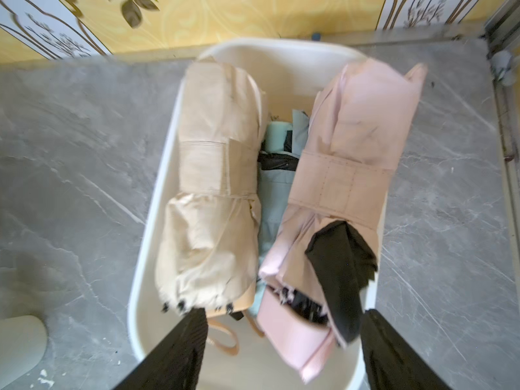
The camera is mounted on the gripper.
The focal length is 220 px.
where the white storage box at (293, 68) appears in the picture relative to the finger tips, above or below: Above.
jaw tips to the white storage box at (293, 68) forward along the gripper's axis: 15.1 cm.
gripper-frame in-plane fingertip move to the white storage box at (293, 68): Right 1.0 cm / up 9.5 cm.
